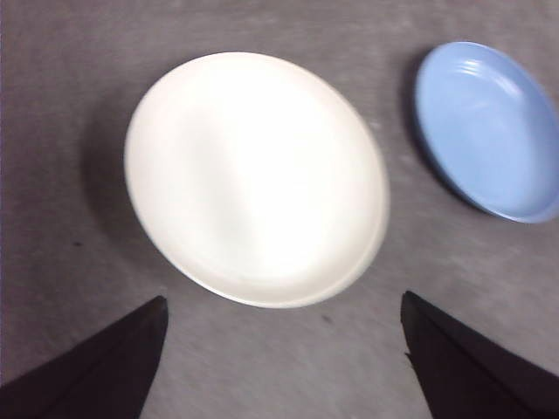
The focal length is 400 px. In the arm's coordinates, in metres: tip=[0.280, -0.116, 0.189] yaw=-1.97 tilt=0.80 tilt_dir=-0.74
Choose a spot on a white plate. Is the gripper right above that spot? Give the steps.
White plate: pixel (255, 168)
Spot straight below the gripper: (208, 342)
Gap right in the picture ≈ 0.026 m
Gap up in the picture ≈ 0.133 m
Picture right, in the arm's axes = (cos(yaw), sin(yaw)) = (cos(-1.97), sin(-1.97)) = (-0.389, -0.921)
Picture up, in the arm's axes = (-sin(yaw), cos(yaw)) = (0.921, -0.389)
Move = gap right × picture right + gap up × picture up = 0.026 × (-0.389, -0.921) + 0.133 × (0.921, -0.389) = (0.112, -0.076) m
Goal = tip + move = (0.280, -0.116) + (0.112, -0.076) = (0.392, -0.192) m
Distance to move = √(0.112² + (-0.076)²) = 0.135 m
Lined up (within 0.02 m)? 0.135 ≥ 0.02, so no
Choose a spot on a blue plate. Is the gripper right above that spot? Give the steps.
Blue plate: pixel (487, 121)
Spot straight below the gripper: (208, 342)
Gap right in the picture ≈ 0.283 m
Gap up in the picture ≈ 0.231 m
Picture right, in the arm's axes = (cos(yaw), sin(yaw)) = (cos(-1.97), sin(-1.97)) = (-0.389, -0.921)
Picture up, in the arm's axes = (-sin(yaw), cos(yaw)) = (0.921, -0.389)
Move = gap right × picture right + gap up × picture up = 0.283 × (-0.389, -0.921) + 0.231 × (0.921, -0.389) = (0.103, -0.351) m
Goal = tip + move = (0.280, -0.116) + (0.103, -0.351) = (0.383, -0.467) m
Distance to move = √(0.103² + (-0.351)²) = 0.366 m
Lined up (within 0.02 m)? 0.366 ≥ 0.02, so no
